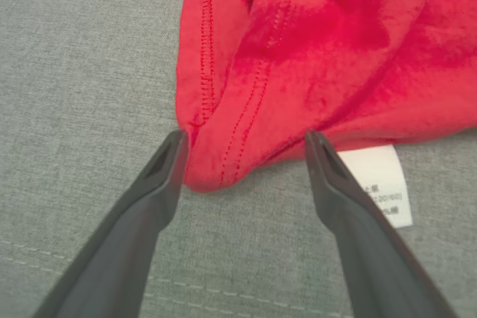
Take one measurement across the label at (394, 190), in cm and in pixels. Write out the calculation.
Actual span ≈ 2.9 cm
Edge pixels: (364, 148), (412, 216)
Span in pixels = sqrt((412 - 364)^2 + (216 - 148)^2) = 83 px
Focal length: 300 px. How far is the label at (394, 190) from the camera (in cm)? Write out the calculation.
Depth = focal length * actual span / span in pixels = 300 * 2.9 / 83 = 10.5 cm
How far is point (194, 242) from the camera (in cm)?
10.9
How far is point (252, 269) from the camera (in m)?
0.106
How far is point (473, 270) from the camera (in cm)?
9.9
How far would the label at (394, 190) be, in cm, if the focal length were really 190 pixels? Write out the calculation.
Depth = focal length * actual span / span in pixels = 190 * 2.9 / 83 = 6.6 cm
